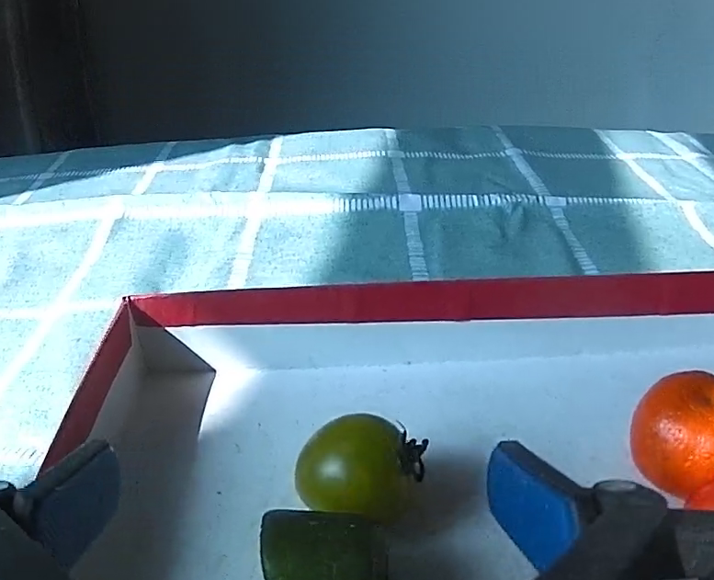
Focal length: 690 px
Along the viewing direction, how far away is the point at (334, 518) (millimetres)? Roughly 169 millimetres.
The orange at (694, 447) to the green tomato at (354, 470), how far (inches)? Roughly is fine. Somewhere around 4 inches.
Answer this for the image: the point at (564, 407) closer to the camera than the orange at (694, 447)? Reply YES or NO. NO
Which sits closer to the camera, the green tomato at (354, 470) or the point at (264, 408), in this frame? That's the green tomato at (354, 470).
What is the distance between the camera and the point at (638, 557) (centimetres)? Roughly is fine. Roughly 8 centimetres.
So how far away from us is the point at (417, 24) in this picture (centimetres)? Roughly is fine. Looks like 102 centimetres.
